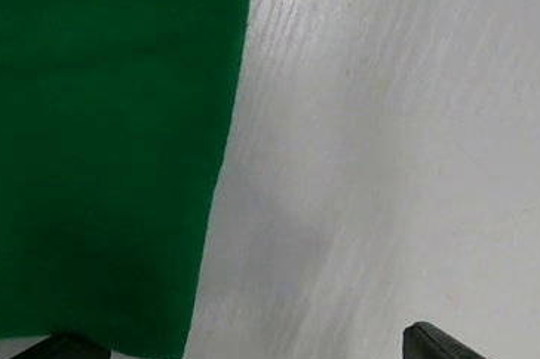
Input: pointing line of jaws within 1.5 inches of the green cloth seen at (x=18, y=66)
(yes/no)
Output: no
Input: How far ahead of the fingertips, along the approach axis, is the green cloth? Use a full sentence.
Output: In the pointing direction, the distance still to close between the jaws and the green cloth is 1.1 inches.
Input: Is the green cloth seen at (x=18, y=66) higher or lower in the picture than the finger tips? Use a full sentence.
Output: In the picture, the green cloth seen at (x=18, y=66) appears higher than the finger tips.
